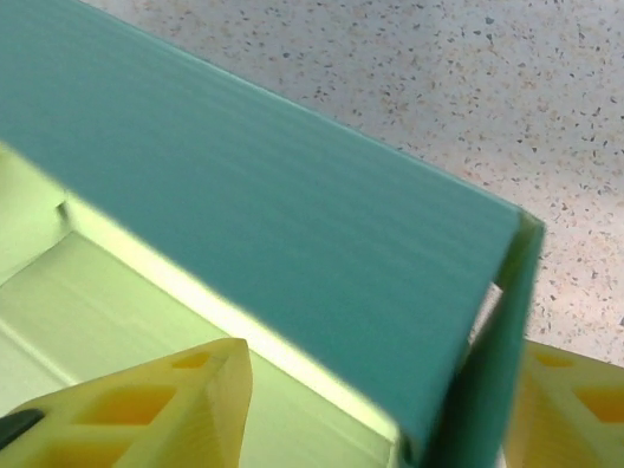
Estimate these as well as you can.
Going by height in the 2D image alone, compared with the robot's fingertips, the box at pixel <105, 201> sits higher.
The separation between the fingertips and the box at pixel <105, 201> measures 2 inches.
